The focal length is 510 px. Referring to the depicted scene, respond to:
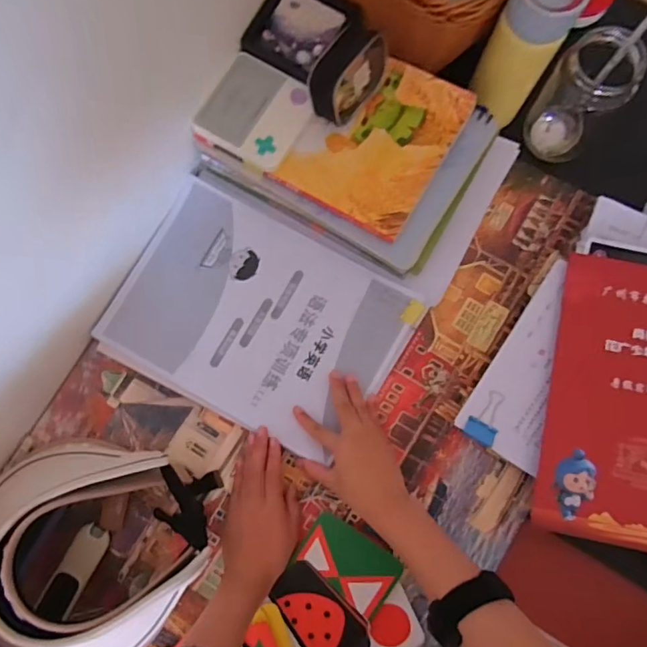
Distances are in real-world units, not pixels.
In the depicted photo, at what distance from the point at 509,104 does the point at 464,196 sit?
0.11 metres

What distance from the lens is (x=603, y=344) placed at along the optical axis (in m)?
0.53

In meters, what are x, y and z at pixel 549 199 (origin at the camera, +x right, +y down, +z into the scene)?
(0.246, -0.128, 0.605)

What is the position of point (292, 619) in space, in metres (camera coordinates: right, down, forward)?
(-0.031, 0.298, 0.467)

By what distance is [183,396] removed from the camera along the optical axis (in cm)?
53.8

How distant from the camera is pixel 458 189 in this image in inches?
22.08

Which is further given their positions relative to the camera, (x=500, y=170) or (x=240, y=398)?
(x=500, y=170)

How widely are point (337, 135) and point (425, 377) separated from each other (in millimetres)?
264

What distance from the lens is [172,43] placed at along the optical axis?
0.54 metres

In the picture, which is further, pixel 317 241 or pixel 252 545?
pixel 317 241

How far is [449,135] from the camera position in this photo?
21.43 inches

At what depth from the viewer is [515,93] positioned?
1.925ft

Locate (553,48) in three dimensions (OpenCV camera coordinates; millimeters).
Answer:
(213, -251, 539)

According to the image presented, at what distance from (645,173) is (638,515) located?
0.53m

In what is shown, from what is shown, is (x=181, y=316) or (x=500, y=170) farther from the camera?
(x=500, y=170)

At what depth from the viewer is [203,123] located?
0.54 metres

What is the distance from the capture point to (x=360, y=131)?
21.56 inches

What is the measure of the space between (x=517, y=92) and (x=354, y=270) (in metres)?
0.25

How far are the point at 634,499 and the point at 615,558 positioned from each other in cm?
7.0

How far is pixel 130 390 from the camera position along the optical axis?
0.54 metres

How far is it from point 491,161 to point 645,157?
0.34m
